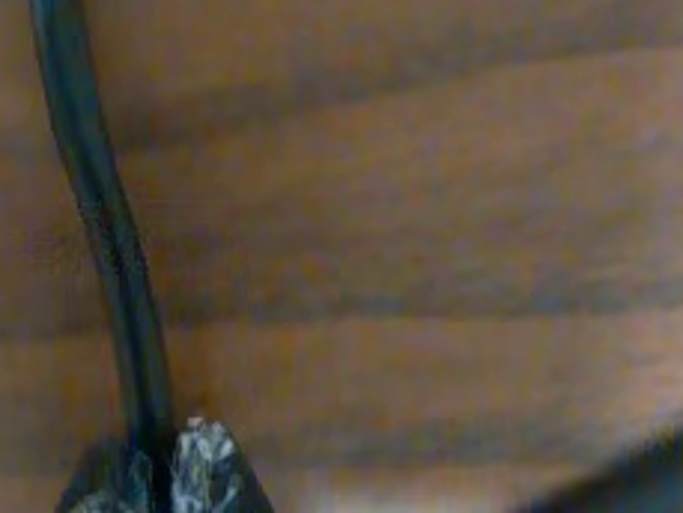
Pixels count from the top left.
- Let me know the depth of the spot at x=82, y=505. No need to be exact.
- Approximately 9 cm.
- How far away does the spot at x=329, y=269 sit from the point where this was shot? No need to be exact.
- Approximately 10 cm.
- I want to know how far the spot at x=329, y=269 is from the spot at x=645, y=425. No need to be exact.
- Approximately 4 cm.
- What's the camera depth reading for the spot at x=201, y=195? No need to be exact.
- Approximately 10 cm.
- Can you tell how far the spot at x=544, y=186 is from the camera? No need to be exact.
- Approximately 10 cm.
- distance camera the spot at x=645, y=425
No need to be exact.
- Approximately 11 cm.
